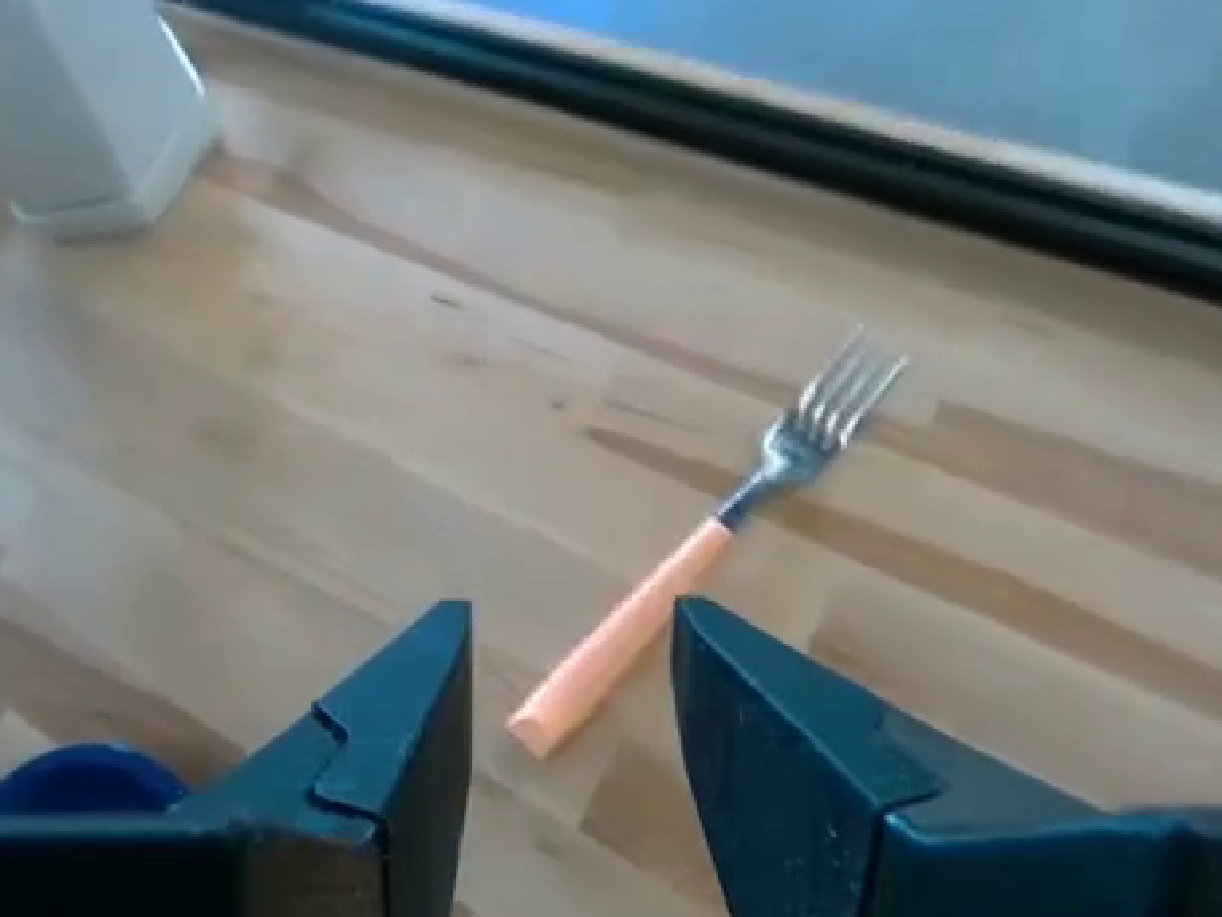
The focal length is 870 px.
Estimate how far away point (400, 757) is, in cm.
6.5
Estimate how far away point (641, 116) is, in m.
0.393
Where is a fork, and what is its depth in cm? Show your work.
Pixel: (711, 548)
Edge pixels: (524, 747), (886, 352)
Span in pixels = √((886 − 524)² + (747 − 352)²) = 536 px
True span ≈ 20.7 cm
Depth = focal length × true span ÷ span in pixels = 870 × 20.7 ÷ 536 = 33.6 cm
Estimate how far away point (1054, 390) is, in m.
0.320
